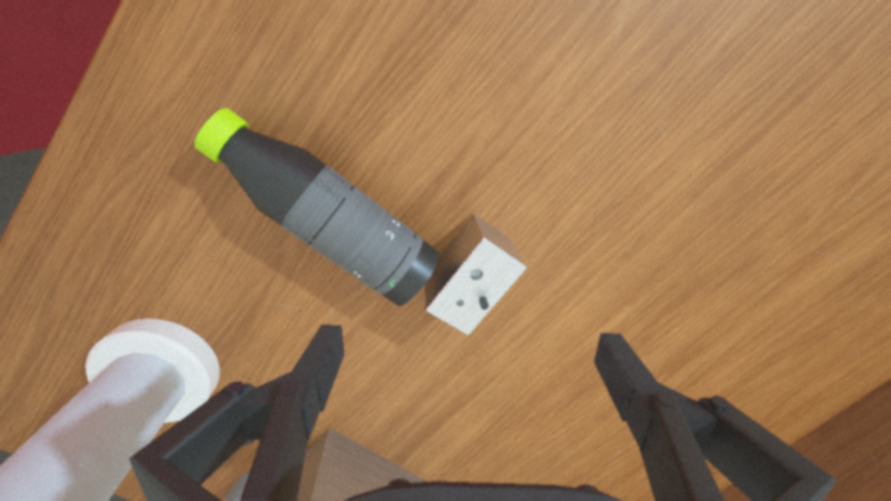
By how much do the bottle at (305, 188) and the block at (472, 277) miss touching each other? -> 0.9 cm
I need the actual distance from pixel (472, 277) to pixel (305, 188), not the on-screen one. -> 11.7 cm
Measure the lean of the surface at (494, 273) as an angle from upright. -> 90 degrees
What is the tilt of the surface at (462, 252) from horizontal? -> 89 degrees
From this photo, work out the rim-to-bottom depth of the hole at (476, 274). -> 0.6 cm
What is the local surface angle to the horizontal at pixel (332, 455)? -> 90 degrees
